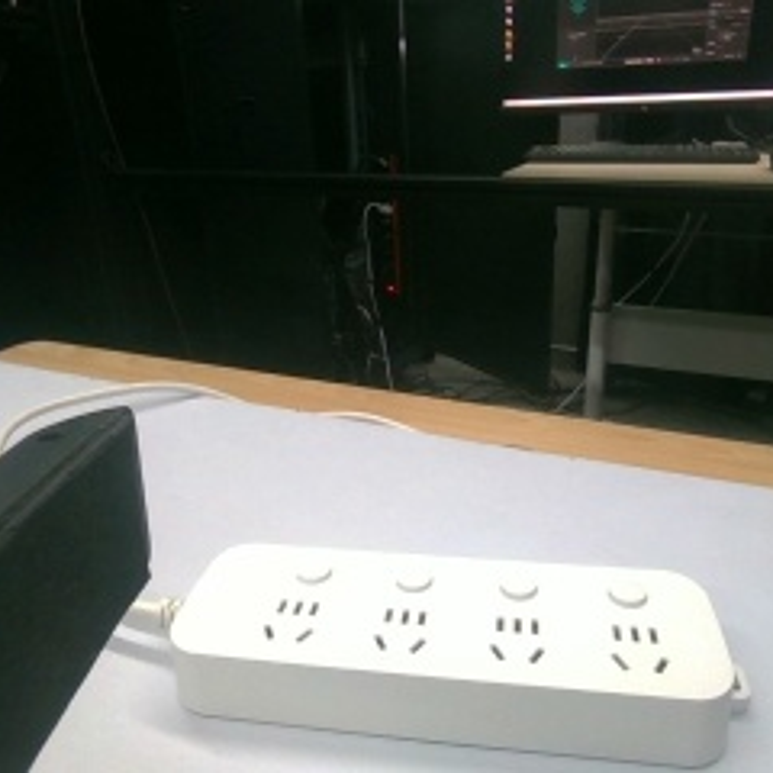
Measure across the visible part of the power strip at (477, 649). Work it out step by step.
Physical size ≈ 20.1 cm
Edges: (176, 621), (740, 675)
Size in the image = √((740 - 176)² + (675 - 621)²) = 567 px
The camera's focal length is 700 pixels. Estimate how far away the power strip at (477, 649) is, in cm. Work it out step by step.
Depth = focal length × physical size / size in the image = 700 × 20.1 / 567 = 24.8 cm
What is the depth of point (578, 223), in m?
2.013
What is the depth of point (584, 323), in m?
2.110
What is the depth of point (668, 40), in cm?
144.4
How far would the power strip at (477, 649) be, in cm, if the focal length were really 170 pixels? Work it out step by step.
Depth = focal length × physical size / size in the image = 170 × 20.1 / 567 = 6.0 cm
